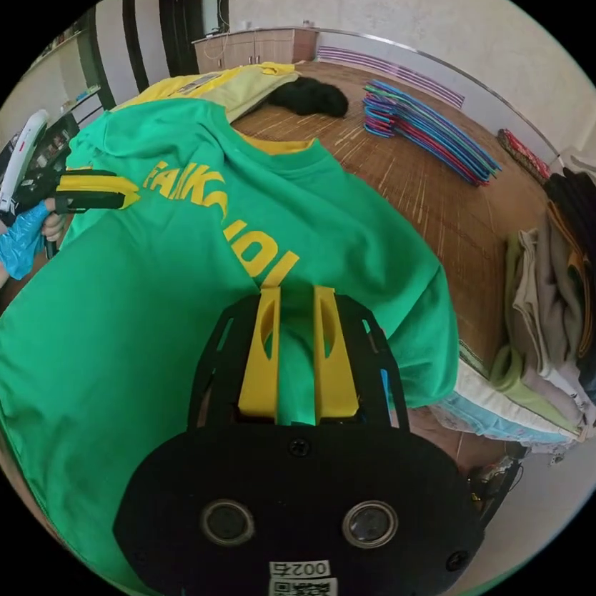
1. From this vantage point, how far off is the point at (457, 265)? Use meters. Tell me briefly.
Along the camera's viewing axis, the point at (457, 265) is 0.246 meters out.
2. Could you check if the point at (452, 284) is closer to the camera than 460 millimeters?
yes
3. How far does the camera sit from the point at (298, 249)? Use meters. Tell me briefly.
In this image, the depth of the point at (298, 249) is roughly 0.202 meters.
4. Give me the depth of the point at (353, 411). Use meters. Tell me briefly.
The range from the camera to the point at (353, 411) is 0.060 meters.
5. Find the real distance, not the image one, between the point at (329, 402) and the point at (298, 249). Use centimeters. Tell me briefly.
A string stretched from the point at (329, 402) to the point at (298, 249) would measure 16.4 centimeters.
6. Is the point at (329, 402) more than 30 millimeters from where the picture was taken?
yes
